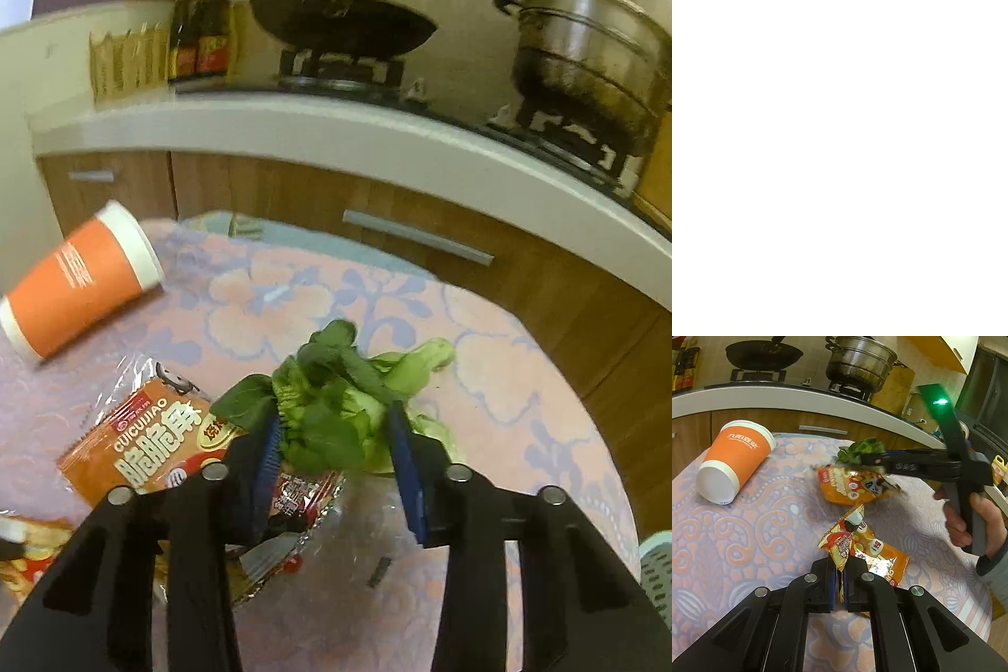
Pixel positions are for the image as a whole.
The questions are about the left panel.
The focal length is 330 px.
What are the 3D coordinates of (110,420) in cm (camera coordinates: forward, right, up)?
(11.8, -10.1, -3.8)

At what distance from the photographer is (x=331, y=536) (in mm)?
129

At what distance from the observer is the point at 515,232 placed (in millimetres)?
248

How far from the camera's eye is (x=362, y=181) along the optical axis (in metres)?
0.27

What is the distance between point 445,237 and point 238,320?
19.8cm

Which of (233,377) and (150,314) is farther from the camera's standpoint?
(150,314)

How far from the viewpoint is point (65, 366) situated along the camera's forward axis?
6.38 inches

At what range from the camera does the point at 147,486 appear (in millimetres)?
108

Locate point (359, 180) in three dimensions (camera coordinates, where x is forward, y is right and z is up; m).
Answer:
(0.268, 0.020, 0.139)

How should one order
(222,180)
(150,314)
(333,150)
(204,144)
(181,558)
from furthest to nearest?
1. (222,180)
2. (204,144)
3. (333,150)
4. (150,314)
5. (181,558)

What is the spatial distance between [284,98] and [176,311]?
0.24m

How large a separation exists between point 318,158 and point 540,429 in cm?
27.1

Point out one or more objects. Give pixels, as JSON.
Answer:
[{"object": "pale green basket", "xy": [668, 587]}]

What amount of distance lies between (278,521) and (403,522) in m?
0.07

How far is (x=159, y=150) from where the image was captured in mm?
300

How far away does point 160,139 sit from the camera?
278 millimetres

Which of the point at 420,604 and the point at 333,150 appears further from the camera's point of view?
the point at 333,150

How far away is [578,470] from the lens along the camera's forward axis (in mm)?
151
